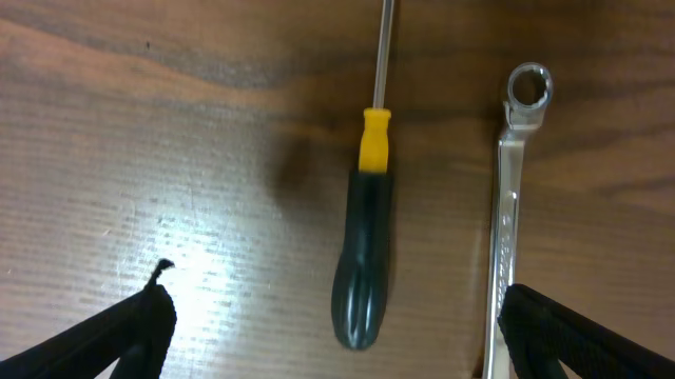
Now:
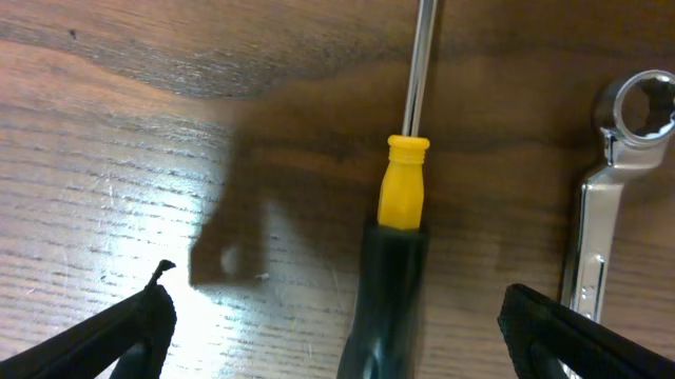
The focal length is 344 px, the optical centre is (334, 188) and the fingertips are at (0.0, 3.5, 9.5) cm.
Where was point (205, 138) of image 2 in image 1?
[237, 116]
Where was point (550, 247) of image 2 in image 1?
[481, 189]
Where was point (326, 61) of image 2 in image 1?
[320, 62]
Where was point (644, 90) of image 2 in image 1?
[531, 77]
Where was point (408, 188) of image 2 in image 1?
[378, 145]
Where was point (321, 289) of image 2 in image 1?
[320, 226]
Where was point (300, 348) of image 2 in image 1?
[304, 274]
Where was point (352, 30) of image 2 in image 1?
[338, 40]
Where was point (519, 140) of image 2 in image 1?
[453, 114]
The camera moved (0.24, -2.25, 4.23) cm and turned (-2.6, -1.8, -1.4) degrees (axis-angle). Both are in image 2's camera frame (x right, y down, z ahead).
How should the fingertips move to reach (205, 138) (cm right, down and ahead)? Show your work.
Match in image 1: (237, 116)
Lens distortion: small
With the camera's turn undone = (237, 116) rotated by (2.6, 1.8, 1.4) degrees = (250, 98)
Disparity in x = 250 - 205 = 45 px
Pixels from centre = 250 - 334 = -84 px
Depth = (focal length × move right - pixels from centre × move ahead) / disparity = (344 × 0.24 - (-84) × 4.23) / 45 = (82.56 - (-355.32)) / 45 = 437.88 / 45 = 9.7 cm
Right of the camera = (x - centre x) × depth / focal length = (205 - 334) × 9.7 / 344 = -3.6 cm
Down from the camera = (y - centre y) × depth / focal length = (138 - 188) × 9.7 / 344 = -1.4 cm
From the fingertips = (right, down, depth) - fingertips = (-3.6, -1.4, 9.7) - (0.0, 3.5, 9.5) = (-3.6, -4.9, 0.2) cm
Is that point where the fingertips would close? no
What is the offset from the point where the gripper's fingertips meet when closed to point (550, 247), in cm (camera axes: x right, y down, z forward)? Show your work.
Match in image 1: (481, 189)
Lens distortion: small
With the camera's turn undone = (481, 189) rotated by (2.6, 1.8, 1.4) degrees = (494, 177)
Disparity in y = 177 - 247 = -70 px
Pixels from centre = 177 - 188 = -11 px
Depth = (focal length × move down - pixels from centre × move ahead) / disparity = (344 × (-2.25) - (-11) × 4.23) / (-70) = (-774 - (-46.53)) / (-70) = -727.47 / (-70) = 10.4 cm
Right of the camera = (x - centre x) × depth / focal length = (550 - 334) × 10.4 / 344 = 6.5 cm
Down from the camera = (y - centre y) × depth / focal length = (247 - 188) × 10.4 / 344 = 1.8 cm
From the fingertips = (right, down, depth) - fingertips = (6.5, 1.8, 10.4) - (0.0, 3.5, 9.5) = (6.5, -1.7, 0.9) cm
Is that point where the fingertips would close? no
